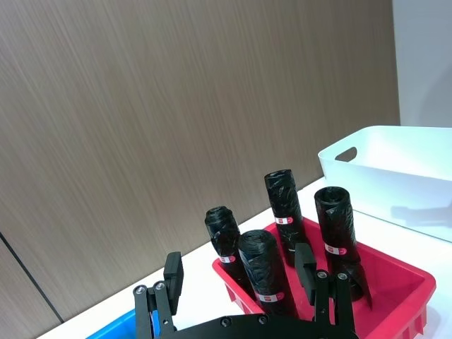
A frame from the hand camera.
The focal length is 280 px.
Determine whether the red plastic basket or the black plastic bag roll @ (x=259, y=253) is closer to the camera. Looks like the black plastic bag roll.
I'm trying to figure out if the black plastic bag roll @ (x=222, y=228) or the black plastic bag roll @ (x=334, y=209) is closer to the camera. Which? Pretty sure it's the black plastic bag roll @ (x=334, y=209).
